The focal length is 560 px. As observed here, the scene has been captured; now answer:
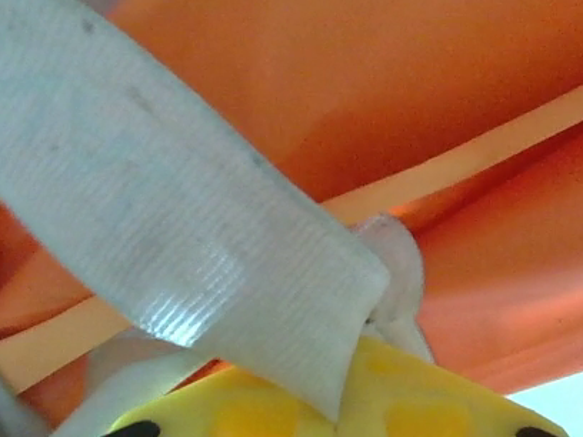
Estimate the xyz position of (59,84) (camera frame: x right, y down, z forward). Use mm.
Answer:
(-26, -15, 64)

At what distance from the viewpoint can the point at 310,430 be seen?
0.214 feet

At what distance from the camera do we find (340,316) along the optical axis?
0.071 meters

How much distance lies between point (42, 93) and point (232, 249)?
1.09 inches

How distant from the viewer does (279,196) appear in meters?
0.069

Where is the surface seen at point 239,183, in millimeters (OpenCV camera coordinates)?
(-6, -4, 68)

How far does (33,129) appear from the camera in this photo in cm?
6.5

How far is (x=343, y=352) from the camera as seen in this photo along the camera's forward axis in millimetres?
71

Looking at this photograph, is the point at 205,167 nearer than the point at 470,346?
Yes

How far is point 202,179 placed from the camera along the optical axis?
6.7cm

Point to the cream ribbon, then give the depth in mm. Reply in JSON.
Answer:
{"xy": [135, 223], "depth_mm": 67}

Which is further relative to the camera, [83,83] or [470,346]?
[470,346]

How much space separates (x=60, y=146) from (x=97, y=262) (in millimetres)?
14

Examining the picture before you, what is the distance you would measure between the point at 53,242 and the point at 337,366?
0.038 metres

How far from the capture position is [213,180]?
6.8cm

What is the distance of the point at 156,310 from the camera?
0.228 ft
